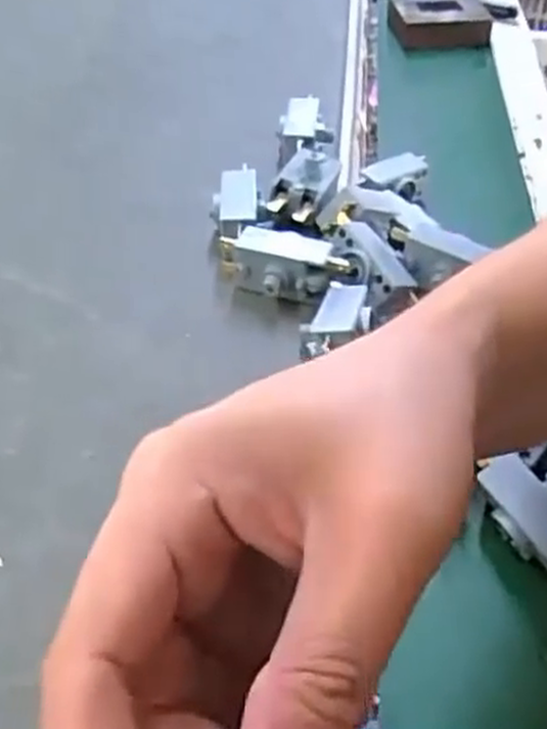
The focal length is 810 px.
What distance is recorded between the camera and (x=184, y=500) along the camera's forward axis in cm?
16.6

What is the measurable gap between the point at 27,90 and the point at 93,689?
0.492 metres

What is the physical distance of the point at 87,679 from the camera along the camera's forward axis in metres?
0.151

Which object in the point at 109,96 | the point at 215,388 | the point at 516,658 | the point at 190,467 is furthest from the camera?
the point at 109,96

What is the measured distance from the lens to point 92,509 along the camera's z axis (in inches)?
12.99

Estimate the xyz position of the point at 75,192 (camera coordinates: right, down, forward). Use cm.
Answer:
(-11.9, -10.4, 48.1)

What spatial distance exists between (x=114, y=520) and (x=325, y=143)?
1.193 ft

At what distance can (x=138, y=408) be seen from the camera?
14.26 inches

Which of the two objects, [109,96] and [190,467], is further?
[109,96]

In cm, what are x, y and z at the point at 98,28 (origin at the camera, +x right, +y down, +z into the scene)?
(-13.6, -26.1, 60.4)

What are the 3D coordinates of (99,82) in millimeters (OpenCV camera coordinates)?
(-125, -203, 567)

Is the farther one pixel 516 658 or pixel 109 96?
pixel 109 96

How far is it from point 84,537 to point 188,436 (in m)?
0.166

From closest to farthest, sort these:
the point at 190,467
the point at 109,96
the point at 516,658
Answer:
the point at 190,467 < the point at 516,658 < the point at 109,96

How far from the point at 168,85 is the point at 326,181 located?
19.9 centimetres

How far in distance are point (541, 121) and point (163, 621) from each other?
0.530 meters

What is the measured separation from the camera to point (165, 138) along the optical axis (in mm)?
536

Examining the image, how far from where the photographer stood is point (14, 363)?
0.382 metres

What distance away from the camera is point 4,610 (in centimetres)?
30.4

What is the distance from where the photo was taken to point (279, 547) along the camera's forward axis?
0.172 metres

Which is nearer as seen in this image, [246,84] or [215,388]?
[215,388]

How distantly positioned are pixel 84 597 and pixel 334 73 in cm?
52.2

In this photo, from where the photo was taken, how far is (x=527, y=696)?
1.089 ft
